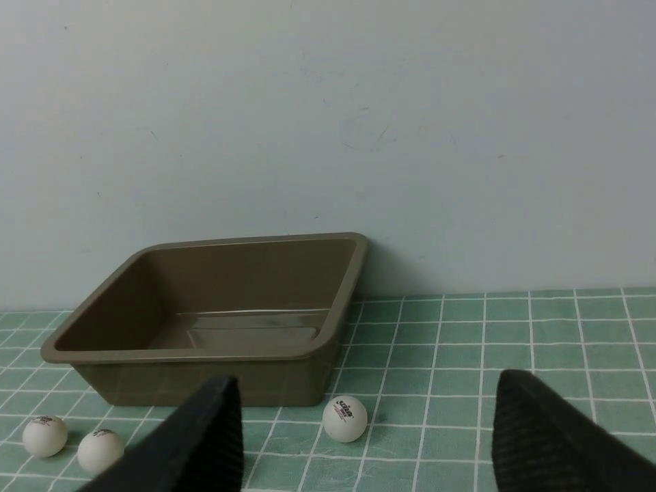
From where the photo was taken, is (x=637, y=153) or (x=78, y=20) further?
(x=78, y=20)

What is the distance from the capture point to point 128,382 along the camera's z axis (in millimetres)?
625

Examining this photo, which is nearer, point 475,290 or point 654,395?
point 654,395

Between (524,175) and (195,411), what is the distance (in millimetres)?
595

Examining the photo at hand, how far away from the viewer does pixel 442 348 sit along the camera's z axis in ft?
2.108

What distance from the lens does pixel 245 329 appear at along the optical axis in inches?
29.21

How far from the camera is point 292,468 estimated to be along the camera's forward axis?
53.7 centimetres

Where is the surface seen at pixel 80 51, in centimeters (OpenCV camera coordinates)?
(-26.7, -21.0, 68.6)

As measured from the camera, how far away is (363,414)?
1.774 ft

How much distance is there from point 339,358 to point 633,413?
0.285 metres

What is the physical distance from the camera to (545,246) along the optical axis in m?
0.674

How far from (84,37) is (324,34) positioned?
26.4 cm

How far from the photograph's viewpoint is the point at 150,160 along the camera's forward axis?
0.737m

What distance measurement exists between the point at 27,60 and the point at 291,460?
523mm

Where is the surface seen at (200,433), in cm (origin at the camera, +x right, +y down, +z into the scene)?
(-1.9, 2.8, 9.2)

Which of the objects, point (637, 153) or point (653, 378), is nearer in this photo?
point (653, 378)

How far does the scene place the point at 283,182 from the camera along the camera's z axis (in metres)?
0.711

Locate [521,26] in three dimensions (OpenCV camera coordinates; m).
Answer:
(0.178, -0.201, 0.571)

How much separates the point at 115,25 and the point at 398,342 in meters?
0.448

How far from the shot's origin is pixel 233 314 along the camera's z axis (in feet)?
2.553

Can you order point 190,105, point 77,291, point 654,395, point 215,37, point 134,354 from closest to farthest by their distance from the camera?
1. point 654,395
2. point 134,354
3. point 215,37
4. point 190,105
5. point 77,291

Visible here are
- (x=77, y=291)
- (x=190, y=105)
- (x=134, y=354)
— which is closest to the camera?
(x=134, y=354)

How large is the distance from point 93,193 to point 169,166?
0.384 ft
